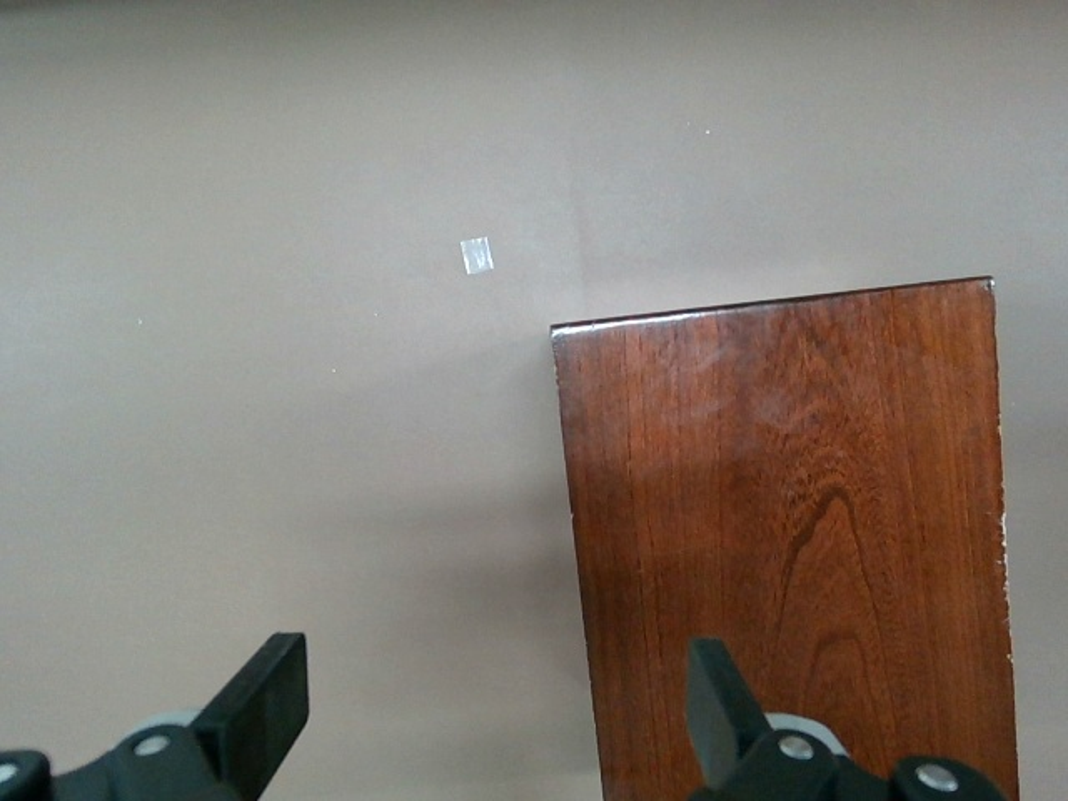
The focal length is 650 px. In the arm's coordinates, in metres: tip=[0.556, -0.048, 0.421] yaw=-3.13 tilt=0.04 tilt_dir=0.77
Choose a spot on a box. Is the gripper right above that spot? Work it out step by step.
Box: pixel (785, 534)
Going straight down, the gripper lands at: (542, 421)
Gap right in the image ≈ 0.148 m
Gap up in the image ≈ -0.042 m
Image right, in the arm's axes = (cos(yaw), sin(yaw)) = (cos(-3.13), sin(-3.13)) = (-1.000, -0.012)
Image up, in the arm's axes = (-sin(yaw), cos(yaw)) = (0.012, -1.000)
Move = gap right × image right + gap up × image up = 0.148 × (-1.000, -0.012) + (-0.042) × (0.012, -1.000) = (-0.149, 0.040) m
New position = tip + move = (0.556, -0.048) + (-0.149, 0.040) = (0.407, -0.008) m
Length of the move = √((-0.149)² + 0.040²) = 0.154 m
Lined up (within 0.02 m)? 0.154 ≥ 0.02, so no
